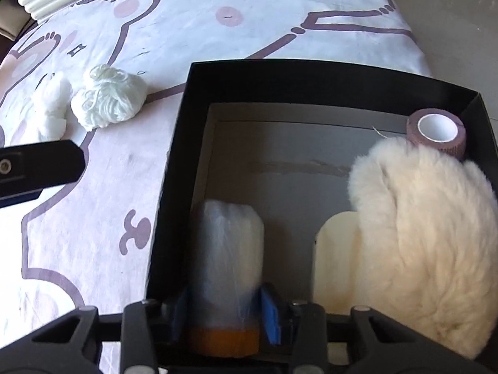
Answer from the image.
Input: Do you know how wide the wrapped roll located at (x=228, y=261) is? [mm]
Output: The wrapped roll located at (x=228, y=261): about 35 mm.
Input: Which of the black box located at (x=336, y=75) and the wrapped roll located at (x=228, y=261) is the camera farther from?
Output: The black box is further.
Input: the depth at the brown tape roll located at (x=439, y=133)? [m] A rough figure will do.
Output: The camera is 0.14 m from the brown tape roll located at (x=439, y=133).
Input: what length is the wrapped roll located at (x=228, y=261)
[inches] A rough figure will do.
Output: My estimate is 3 in.
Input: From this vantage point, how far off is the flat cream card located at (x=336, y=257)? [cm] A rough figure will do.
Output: About 16 cm from the camera.
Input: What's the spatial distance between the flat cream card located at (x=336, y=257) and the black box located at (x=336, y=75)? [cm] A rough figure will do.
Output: My estimate is 11 cm.
